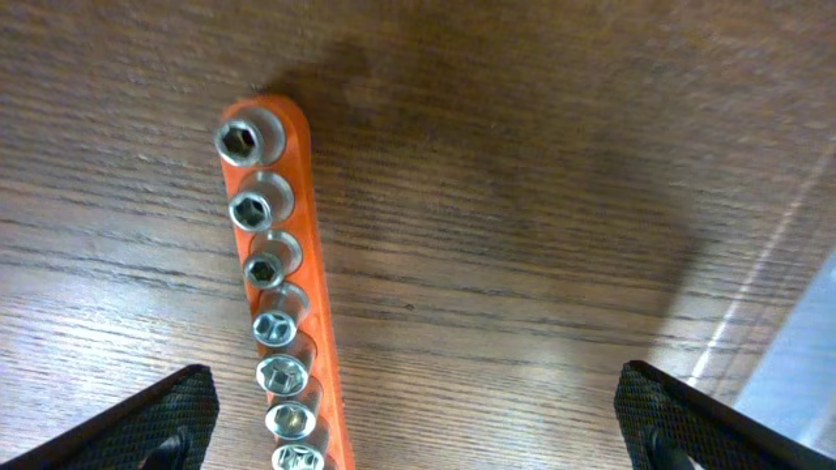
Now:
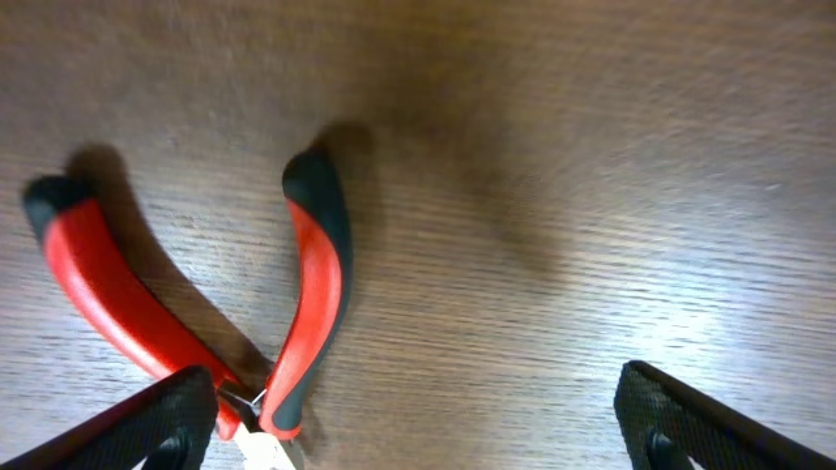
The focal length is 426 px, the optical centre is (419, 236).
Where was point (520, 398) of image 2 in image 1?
out of view
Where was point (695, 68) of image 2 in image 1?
[393, 404]
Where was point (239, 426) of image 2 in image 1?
out of view
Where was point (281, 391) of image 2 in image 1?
out of view
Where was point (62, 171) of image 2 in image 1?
out of view
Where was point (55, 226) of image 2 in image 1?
out of view
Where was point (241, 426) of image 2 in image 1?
out of view
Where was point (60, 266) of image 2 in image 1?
out of view
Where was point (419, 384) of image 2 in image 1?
out of view
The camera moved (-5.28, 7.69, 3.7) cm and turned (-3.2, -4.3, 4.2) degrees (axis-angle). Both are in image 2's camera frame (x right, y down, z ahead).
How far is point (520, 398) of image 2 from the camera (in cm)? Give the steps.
Match in image 1: out of view, so can't triangulate
Estimated depth ≈ 12.6 cm
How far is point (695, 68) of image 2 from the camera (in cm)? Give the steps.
Match in image 1: (393, 404)
Lens distortion: small
Without the rotation = (393, 404) rotated by (3.2, 4.3, -4.2) degrees = (436, 377)
Disparity in y = 377 − 68 = 309 px
Pixels from centre = 377 − 236 = 141 px
Depth = (focal length × move down − pixels from centre × move ahead) ÷ disparity = (426 × 7.69 − 141 × 3.7) ÷ 309 = (3275.94 − 521.7) ÷ 309 = 2754.24 ÷ 309 = 8.9 cm
